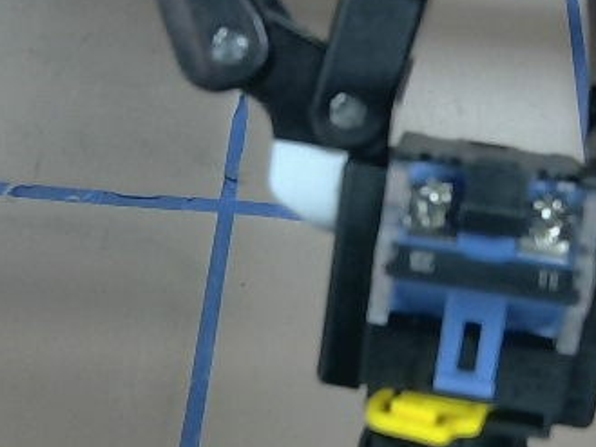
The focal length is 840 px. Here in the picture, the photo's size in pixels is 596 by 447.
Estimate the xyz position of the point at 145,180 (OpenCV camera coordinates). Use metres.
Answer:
(-0.094, -0.027, 0.536)

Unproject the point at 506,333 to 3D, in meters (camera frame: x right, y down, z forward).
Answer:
(0.031, 0.016, 0.121)

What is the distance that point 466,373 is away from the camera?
0.12m

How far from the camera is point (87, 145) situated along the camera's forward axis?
549 millimetres

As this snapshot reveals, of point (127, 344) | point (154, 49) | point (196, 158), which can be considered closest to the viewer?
point (127, 344)

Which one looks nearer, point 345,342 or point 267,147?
point 345,342

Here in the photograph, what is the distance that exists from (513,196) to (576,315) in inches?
0.79

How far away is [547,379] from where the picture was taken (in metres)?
0.12

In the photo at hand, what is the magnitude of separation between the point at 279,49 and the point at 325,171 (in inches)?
0.75

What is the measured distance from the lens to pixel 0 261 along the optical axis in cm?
50.3

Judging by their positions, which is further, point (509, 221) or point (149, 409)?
point (149, 409)

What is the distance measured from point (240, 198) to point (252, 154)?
35 millimetres

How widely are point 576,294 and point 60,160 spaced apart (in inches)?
18.44

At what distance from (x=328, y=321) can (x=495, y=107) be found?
473mm

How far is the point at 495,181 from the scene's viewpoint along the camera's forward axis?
11.5 centimetres

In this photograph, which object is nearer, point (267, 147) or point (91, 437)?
point (91, 437)

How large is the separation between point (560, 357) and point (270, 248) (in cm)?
39.6

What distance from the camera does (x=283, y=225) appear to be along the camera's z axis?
521 millimetres

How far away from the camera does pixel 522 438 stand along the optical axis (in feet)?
0.42

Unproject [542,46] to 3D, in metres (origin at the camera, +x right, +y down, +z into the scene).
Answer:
(0.180, -0.131, 0.609)

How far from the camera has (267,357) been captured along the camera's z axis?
474 mm

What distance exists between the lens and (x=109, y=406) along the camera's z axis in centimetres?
45.8

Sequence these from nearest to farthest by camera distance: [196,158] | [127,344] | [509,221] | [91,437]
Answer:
[509,221] < [91,437] < [127,344] < [196,158]
